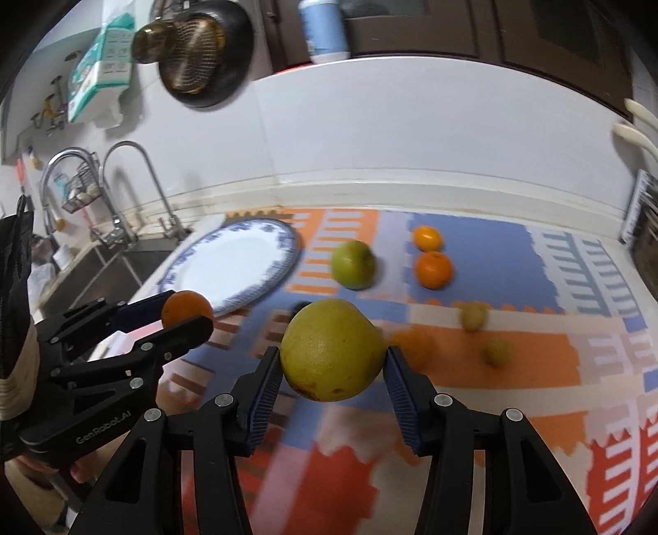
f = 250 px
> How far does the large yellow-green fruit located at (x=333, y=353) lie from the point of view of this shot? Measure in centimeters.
Approx. 9.7 centimeters
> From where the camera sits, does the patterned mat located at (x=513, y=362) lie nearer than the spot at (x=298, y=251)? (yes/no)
Yes
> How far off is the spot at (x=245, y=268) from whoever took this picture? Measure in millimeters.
Approx. 323 millimeters
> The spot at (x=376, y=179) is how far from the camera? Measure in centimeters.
Approx. 38.2 centimeters
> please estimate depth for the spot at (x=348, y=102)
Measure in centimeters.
Approx. 30.7 centimeters
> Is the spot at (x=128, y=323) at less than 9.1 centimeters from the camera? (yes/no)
No
